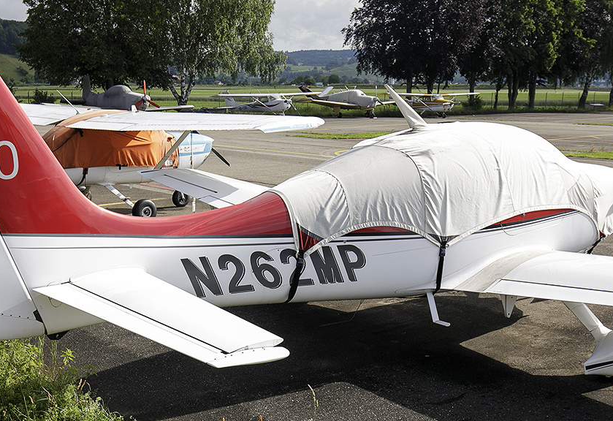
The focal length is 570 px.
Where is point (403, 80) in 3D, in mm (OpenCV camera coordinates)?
(10770, -14411, 64645)

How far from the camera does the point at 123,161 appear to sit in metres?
13.6

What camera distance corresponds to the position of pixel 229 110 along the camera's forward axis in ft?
185

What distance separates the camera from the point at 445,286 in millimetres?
6288

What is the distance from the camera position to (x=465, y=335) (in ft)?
23.5

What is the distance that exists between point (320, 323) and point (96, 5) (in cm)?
5265

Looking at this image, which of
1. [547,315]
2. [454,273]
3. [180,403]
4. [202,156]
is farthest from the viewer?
[202,156]

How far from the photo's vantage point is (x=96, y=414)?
442 cm

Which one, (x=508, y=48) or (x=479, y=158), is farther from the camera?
(x=508, y=48)

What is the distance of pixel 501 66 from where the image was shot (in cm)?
6663

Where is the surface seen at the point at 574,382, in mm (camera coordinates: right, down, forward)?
(2768, 1784, 5973)

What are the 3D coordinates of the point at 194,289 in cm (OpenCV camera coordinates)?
(-104, 73, 524)

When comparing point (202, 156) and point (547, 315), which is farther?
point (202, 156)

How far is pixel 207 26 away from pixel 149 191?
41188 millimetres

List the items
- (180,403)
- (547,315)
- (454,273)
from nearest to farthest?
(180,403)
(454,273)
(547,315)

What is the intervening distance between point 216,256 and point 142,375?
1675 mm

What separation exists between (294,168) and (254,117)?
9275 mm

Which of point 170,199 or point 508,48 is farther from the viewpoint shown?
point 508,48

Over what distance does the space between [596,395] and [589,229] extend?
7.85 ft

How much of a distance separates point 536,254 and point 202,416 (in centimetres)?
409

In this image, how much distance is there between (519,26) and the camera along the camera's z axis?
214 feet

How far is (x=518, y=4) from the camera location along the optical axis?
66460 mm

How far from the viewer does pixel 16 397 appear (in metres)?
4.69
